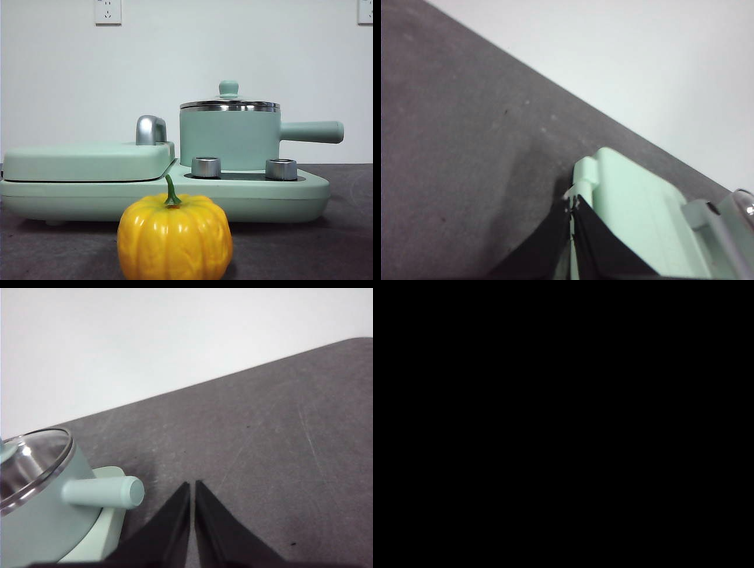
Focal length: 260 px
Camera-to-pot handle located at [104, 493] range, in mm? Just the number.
256
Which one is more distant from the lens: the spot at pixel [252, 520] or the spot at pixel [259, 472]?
spot at pixel [259, 472]
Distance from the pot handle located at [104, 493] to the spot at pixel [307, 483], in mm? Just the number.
250
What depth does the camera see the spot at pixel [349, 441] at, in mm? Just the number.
384
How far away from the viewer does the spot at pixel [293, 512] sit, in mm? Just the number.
313
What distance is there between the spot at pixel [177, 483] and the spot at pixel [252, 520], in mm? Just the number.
138
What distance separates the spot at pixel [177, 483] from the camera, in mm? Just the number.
414
